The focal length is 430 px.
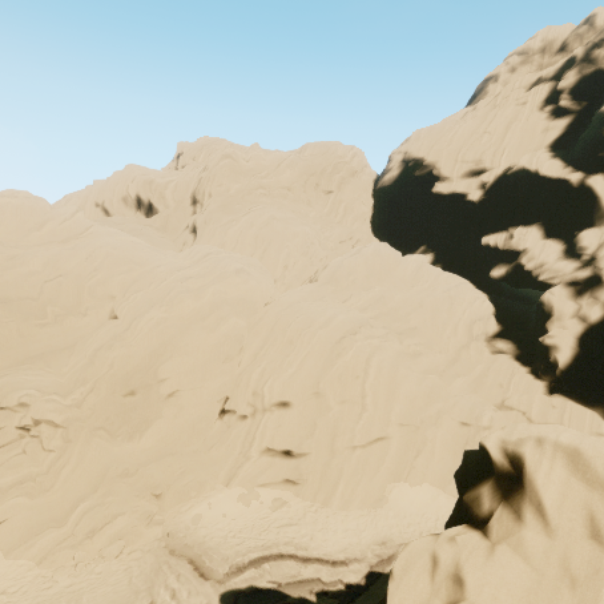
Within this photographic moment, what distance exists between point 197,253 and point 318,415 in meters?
14.5

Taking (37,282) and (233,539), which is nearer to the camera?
(233,539)

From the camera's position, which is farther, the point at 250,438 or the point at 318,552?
the point at 250,438

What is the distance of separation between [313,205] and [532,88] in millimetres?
25123

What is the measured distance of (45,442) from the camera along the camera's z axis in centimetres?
2081

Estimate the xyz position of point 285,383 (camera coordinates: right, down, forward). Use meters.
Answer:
(-1.00, 4.55, 24.73)

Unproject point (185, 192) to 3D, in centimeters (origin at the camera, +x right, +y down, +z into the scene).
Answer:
(-1265, -1198, 4466)

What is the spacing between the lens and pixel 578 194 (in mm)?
32616

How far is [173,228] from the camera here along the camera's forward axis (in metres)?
42.4

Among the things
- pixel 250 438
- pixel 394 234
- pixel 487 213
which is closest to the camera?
pixel 250 438

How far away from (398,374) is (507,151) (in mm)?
26357

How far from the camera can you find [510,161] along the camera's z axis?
3923 cm

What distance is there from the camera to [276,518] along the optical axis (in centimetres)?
2314

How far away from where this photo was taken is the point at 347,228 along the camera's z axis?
150 ft

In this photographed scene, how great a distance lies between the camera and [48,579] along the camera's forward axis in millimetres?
17741

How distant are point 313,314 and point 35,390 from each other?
622 inches

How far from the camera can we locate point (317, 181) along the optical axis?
4888 cm

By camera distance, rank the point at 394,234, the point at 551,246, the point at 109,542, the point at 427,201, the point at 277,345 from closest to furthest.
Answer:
the point at 109,542
the point at 277,345
the point at 551,246
the point at 427,201
the point at 394,234

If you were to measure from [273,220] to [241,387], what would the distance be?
17.4 meters

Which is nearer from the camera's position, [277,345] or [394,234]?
[277,345]

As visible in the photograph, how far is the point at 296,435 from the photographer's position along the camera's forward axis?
24.7 meters

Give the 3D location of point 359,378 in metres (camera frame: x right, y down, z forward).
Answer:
(3.37, 4.42, 25.94)

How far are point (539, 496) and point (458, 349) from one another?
86.2ft
